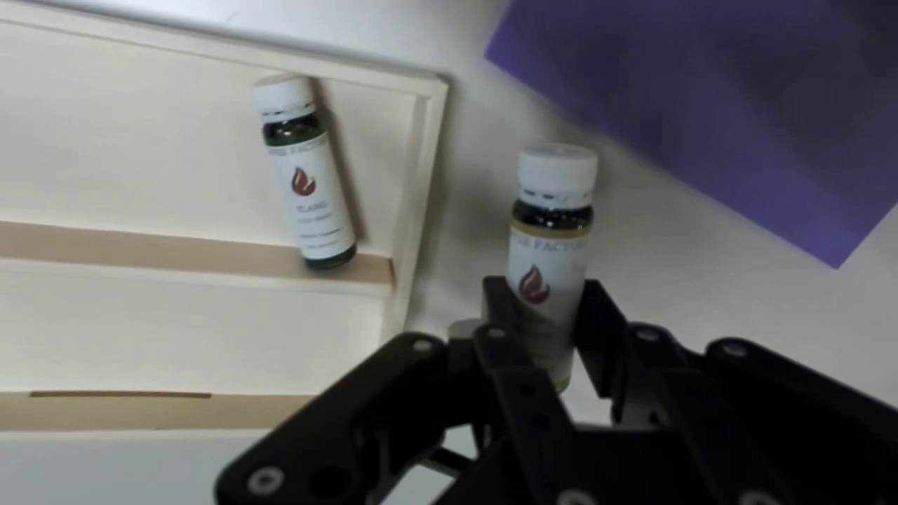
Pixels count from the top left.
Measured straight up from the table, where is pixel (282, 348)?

roughly 0.0 inches

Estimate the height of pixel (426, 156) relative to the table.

roughly 1.0 inches

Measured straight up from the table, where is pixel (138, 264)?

roughly 0.7 inches

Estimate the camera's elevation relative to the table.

roughly 8.8 inches

